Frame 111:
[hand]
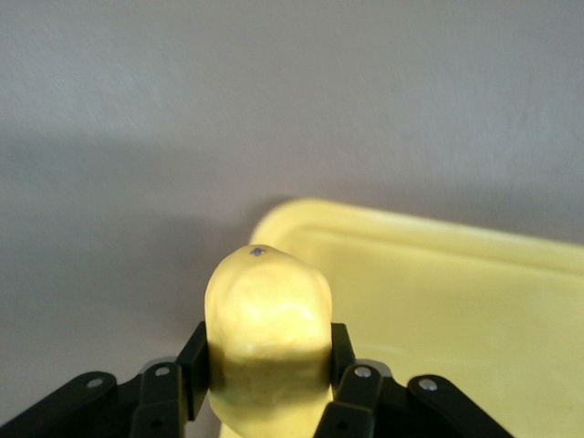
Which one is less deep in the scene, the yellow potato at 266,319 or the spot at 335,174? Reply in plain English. Between the yellow potato at 266,319 and the spot at 335,174, the one that comes first in depth is the yellow potato at 266,319.
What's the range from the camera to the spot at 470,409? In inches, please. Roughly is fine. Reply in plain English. Along the camera's viewing axis, the spot at 470,409 is 4 inches out.
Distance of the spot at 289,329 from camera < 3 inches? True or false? False.
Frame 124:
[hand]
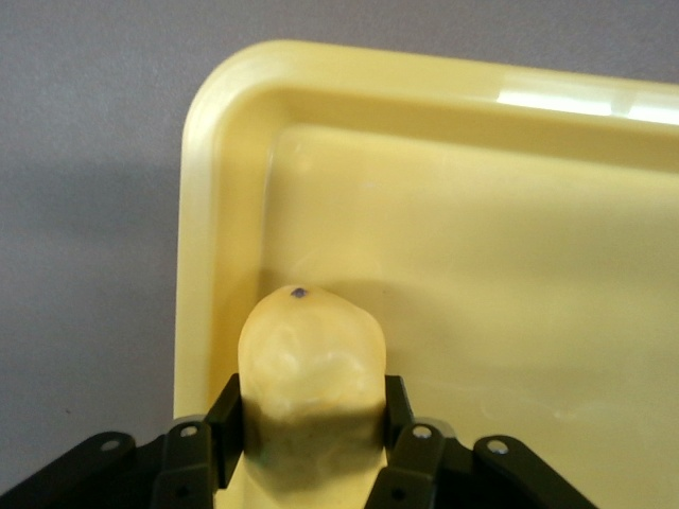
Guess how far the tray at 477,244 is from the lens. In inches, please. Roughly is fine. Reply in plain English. The tray at 477,244 lies at roughly 7 inches from the camera.
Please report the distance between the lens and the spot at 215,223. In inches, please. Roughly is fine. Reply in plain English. The range from the camera to the spot at 215,223 is 6 inches.
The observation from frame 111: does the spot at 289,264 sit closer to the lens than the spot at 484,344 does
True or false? True.
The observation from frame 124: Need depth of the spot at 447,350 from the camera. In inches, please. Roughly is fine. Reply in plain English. The depth at the spot at 447,350 is 8 inches.
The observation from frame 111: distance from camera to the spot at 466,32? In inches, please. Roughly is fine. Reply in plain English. The spot at 466,32 appears at a camera distance of 7 inches.
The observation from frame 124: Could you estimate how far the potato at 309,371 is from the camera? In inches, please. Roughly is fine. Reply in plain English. Seen from the camera, the potato at 309,371 lies at a depth of 5 inches.
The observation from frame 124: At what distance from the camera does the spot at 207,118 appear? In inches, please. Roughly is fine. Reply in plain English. From the lens, the spot at 207,118 is about 6 inches away.
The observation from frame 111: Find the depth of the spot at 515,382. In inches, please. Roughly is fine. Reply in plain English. The depth at the spot at 515,382 is 9 inches.
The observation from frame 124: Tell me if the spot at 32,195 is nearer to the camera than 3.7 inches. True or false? False.
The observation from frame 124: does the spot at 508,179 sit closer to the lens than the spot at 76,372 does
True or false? True.
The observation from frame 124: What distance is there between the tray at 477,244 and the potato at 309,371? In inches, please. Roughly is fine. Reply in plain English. Going straight from the tray at 477,244 to the potato at 309,371 covers 4 inches.
